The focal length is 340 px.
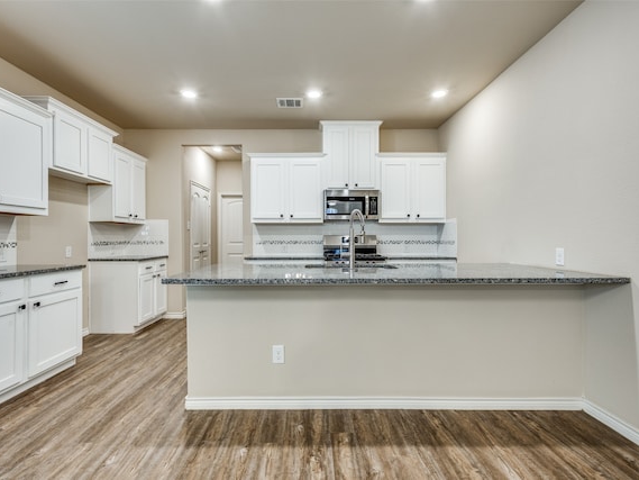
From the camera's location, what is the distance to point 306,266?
281cm

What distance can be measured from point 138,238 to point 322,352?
3618 millimetres

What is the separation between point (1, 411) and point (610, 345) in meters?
3.99

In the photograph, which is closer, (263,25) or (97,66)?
(263,25)

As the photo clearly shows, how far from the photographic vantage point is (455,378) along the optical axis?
232 cm

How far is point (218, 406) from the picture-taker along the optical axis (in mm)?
2278

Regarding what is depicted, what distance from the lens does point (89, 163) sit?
138 inches

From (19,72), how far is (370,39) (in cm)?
322

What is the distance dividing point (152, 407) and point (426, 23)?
3385 millimetres

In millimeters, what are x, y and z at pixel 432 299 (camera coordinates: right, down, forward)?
(776, 409, 2321)

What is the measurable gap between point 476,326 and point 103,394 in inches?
109

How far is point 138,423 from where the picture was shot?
2111 millimetres

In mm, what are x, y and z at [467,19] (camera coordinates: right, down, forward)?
(1077, -1603, 2469)

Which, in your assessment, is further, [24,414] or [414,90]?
[414,90]

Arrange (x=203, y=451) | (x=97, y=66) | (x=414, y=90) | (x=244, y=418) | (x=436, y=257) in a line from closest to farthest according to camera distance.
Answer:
(x=203, y=451) < (x=244, y=418) < (x=97, y=66) < (x=414, y=90) < (x=436, y=257)

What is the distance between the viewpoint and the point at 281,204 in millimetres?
4478

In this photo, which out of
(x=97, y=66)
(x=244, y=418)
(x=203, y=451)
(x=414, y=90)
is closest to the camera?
(x=203, y=451)

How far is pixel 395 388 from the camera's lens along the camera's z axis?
7.60 ft

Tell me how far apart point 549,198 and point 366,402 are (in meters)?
2.06

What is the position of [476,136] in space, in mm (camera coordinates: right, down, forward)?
(1751, -1154, 3787)

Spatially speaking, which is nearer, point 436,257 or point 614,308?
point 614,308

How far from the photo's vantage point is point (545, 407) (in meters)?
2.30

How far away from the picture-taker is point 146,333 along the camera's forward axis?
410cm
